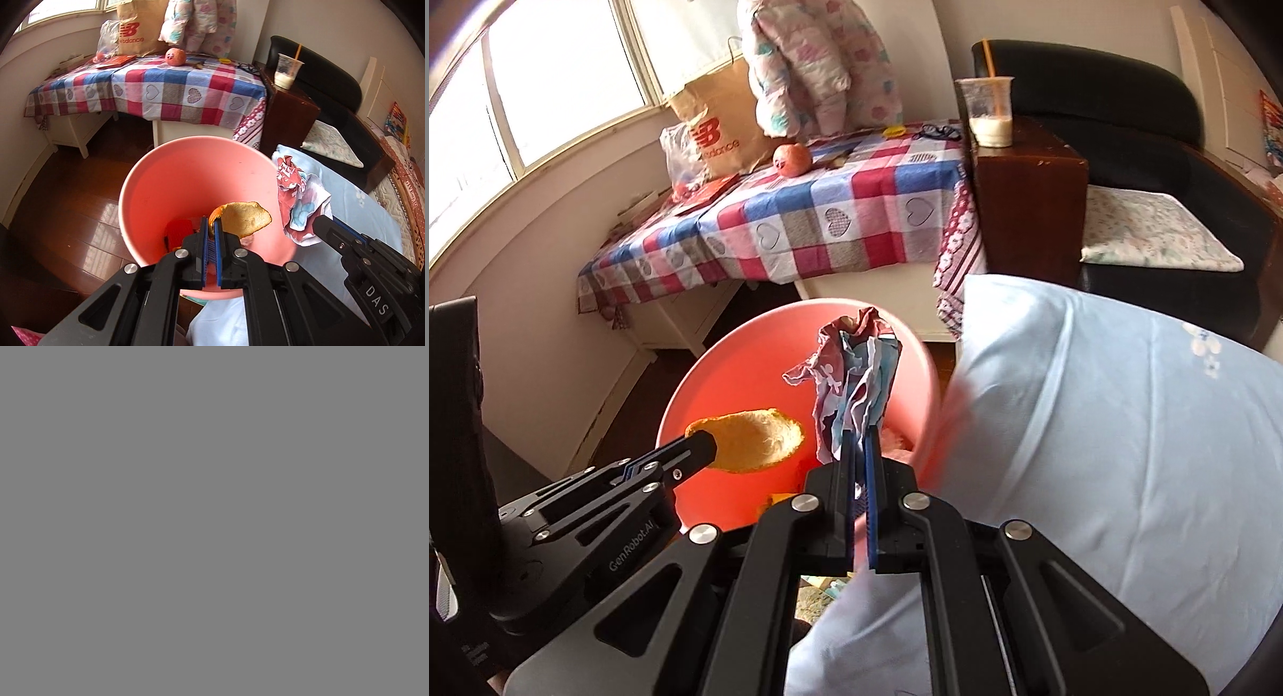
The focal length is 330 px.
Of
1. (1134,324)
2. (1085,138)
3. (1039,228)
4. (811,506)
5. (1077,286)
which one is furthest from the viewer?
(1085,138)

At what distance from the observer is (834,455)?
0.454 ft

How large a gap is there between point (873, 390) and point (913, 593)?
0.403 ft

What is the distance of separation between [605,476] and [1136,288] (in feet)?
2.315

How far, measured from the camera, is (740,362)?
0.308m

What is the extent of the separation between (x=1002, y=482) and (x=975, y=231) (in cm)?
42.3

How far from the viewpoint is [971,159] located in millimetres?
450

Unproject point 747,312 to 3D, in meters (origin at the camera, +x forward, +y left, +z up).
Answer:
(1.292, 0.450, 0.162)

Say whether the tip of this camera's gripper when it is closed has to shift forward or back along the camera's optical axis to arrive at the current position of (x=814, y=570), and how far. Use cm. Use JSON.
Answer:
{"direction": "back", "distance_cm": 6.3}

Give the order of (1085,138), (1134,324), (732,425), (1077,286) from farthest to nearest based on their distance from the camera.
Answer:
(1085,138) → (1077,286) → (1134,324) → (732,425)

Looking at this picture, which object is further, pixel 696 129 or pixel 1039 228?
pixel 696 129

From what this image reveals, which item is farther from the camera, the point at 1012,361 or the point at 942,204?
the point at 942,204

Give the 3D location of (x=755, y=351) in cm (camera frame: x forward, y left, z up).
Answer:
(31.1, 9.9, 0.1)

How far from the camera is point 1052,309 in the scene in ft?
0.786

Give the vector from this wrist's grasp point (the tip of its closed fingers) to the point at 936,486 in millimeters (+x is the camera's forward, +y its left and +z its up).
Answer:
(55, -47, -44)

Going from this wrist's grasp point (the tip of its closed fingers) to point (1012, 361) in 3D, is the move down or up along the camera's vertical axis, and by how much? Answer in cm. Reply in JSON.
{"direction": "up", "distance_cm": 3.0}

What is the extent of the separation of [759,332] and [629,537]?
249mm

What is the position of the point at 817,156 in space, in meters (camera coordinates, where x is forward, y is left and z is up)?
(0.709, 0.098, 0.489)

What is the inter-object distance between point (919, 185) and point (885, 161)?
4.53 inches

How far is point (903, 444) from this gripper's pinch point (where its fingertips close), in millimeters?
235

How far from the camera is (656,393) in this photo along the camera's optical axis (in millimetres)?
1093

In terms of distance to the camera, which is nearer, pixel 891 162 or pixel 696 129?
pixel 891 162

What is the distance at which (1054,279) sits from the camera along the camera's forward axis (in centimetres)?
49.0

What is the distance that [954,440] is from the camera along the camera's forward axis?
7.94 inches

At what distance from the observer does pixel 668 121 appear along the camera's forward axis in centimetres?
107.7

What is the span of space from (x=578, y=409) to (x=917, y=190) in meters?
1.366

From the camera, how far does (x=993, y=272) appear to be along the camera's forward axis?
0.521 m
